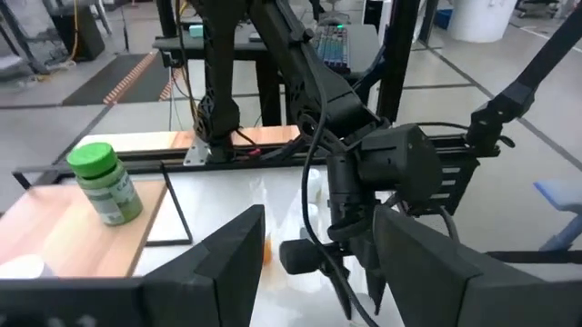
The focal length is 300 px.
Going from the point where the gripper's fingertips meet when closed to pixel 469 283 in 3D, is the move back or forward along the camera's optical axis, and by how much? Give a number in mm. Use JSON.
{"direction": "back", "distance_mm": 53}

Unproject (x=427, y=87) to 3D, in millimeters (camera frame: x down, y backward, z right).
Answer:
(-747, -2778, 1272)

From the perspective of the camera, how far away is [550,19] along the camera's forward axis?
4083 millimetres

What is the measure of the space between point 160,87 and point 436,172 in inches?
125.76

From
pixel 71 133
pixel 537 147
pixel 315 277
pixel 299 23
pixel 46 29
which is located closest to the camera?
pixel 299 23

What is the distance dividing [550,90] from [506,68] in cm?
52.3

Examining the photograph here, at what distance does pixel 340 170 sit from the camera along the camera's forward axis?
0.32m

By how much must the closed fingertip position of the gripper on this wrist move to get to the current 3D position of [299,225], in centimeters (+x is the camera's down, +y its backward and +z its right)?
(9.0, -43.0, 0.1)

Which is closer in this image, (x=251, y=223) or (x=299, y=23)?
(x=251, y=223)

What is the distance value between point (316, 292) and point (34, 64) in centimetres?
434.3

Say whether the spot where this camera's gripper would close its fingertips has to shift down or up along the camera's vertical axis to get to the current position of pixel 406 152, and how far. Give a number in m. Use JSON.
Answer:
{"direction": "up", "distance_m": 0.032}

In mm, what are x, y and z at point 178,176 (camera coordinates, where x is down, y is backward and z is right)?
(23, -657, -257)

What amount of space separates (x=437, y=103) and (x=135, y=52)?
3650mm

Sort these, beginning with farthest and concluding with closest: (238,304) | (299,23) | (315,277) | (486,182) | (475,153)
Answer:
(486,182) > (475,153) > (315,277) > (299,23) > (238,304)

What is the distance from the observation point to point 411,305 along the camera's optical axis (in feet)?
0.26

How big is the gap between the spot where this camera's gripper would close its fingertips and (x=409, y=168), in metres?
0.19

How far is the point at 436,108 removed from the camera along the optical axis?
2477 millimetres

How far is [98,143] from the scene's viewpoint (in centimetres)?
32.9

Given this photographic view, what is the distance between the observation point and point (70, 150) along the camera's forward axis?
87.43 inches

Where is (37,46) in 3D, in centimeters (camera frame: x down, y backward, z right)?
(-142.0, -346.0, -303.7)

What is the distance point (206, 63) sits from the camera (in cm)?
51.1

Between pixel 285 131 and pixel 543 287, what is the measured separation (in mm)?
743

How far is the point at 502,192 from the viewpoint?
171.1 centimetres

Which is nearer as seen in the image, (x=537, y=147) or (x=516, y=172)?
(x=516, y=172)

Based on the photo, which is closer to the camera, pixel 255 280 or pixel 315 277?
pixel 255 280

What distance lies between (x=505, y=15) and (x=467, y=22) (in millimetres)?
386

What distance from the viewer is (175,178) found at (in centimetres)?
65.2
